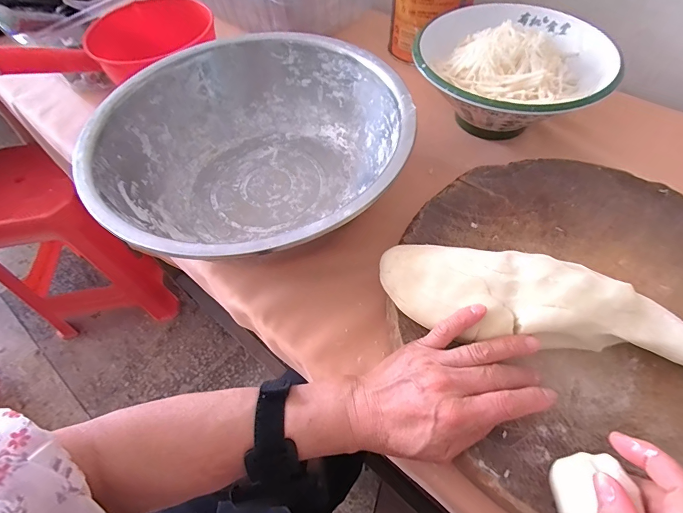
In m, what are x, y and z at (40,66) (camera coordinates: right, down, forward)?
(-0.388, -0.244, 0.466)

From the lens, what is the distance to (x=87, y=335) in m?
1.151

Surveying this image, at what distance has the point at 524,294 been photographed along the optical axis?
10.88 inches

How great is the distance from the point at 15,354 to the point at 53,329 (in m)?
0.111

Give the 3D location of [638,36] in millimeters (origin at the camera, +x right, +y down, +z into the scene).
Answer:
(434, -322, 529)

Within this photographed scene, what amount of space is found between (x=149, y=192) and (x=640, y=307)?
49.6 cm

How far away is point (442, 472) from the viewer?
0.288m

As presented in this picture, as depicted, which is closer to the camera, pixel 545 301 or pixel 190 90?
pixel 545 301

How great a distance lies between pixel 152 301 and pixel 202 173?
73.8 cm

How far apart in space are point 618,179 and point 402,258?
27.8 cm

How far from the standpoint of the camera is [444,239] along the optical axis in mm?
364

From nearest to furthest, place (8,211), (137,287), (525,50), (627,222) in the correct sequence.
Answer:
1. (627,222)
2. (525,50)
3. (8,211)
4. (137,287)

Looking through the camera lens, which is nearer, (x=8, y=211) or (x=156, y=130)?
(x=156, y=130)

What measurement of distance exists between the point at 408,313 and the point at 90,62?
1.846ft

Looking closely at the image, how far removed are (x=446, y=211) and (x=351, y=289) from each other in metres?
0.130

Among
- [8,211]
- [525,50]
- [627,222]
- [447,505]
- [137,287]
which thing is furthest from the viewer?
[137,287]

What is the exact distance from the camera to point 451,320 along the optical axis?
0.273m

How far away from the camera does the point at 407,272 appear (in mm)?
304

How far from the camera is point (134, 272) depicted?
99.6cm

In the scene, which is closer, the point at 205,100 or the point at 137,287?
the point at 205,100

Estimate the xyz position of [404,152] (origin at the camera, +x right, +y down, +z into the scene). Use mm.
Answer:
(59, -98, 341)

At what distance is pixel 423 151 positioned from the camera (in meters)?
0.481

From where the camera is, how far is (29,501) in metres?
0.180
